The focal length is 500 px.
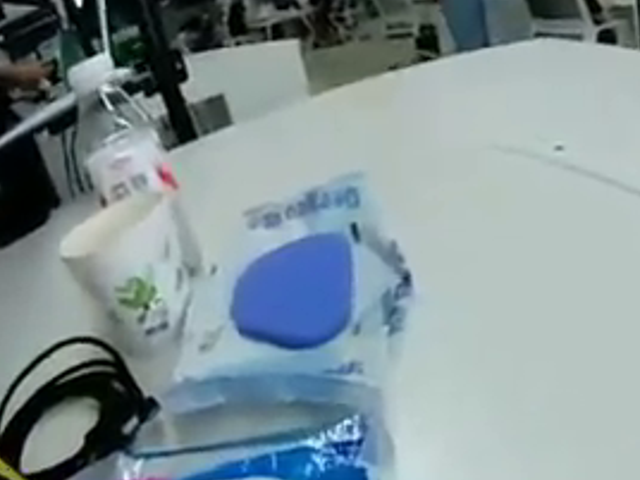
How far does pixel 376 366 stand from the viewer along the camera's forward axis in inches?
8.49

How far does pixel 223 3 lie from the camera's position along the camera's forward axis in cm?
514.3

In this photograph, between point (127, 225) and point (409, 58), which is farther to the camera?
point (409, 58)

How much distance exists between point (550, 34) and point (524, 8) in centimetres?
24.4

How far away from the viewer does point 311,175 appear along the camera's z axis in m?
0.494

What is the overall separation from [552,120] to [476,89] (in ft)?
0.623

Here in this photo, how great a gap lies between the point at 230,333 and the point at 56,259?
33.6 cm

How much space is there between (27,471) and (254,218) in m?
0.247

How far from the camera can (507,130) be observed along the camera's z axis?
0.490 meters

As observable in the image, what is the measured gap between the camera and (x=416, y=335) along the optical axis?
0.815 feet

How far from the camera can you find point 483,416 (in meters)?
0.192

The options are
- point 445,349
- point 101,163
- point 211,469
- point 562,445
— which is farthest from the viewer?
point 101,163

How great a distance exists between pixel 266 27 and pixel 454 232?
5.590 m

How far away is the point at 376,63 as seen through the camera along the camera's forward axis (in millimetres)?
4718

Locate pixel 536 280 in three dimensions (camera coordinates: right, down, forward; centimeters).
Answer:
(12.1, 2.0, 26.4)

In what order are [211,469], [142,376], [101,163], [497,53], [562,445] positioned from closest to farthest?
1. [562,445]
2. [211,469]
3. [142,376]
4. [101,163]
5. [497,53]

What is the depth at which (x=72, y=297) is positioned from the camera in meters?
0.403

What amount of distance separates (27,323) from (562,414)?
415mm

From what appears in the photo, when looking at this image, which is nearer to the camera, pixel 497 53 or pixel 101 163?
pixel 101 163

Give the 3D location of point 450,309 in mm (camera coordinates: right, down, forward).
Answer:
(69, 36, 260)

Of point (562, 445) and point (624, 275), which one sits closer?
point (562, 445)

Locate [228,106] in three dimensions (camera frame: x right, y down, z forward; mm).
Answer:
(-396, -590, 2120)

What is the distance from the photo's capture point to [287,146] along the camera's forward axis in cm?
60.7
